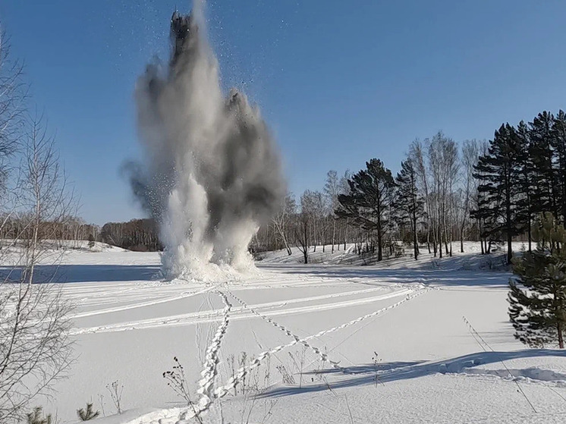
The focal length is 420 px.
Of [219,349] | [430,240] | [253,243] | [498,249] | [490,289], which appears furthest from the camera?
[253,243]

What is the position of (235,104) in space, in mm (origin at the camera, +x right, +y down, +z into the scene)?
(-3251, -7386, 29031)

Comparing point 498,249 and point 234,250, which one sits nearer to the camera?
point 234,250

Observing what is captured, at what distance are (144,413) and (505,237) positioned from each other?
34.7 metres

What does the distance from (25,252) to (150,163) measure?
70.6ft

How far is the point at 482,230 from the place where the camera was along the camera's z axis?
3806cm

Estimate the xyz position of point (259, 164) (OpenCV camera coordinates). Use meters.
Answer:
(-1.65, -3.30, 29.22)

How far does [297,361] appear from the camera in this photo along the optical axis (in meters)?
7.57

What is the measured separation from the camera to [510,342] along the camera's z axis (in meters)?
9.07

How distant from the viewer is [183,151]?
85.2 ft

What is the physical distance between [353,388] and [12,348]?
15.6 feet

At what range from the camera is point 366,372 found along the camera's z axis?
20.7ft

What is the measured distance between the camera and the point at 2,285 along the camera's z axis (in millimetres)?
6168

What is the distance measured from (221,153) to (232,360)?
73.0 ft

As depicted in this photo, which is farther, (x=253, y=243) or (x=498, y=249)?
(x=253, y=243)

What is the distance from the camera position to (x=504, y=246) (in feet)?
133

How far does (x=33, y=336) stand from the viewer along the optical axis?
7.24m

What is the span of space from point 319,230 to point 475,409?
6098 cm

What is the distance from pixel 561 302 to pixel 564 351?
11.9 ft

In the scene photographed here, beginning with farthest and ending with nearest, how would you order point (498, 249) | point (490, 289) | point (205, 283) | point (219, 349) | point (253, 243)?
point (253, 243), point (498, 249), point (205, 283), point (490, 289), point (219, 349)

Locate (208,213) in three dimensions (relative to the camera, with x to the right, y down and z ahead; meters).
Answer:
(-4.91, 0.10, 27.83)

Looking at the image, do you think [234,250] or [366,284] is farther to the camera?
[234,250]

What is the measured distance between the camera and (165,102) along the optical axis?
25953 mm
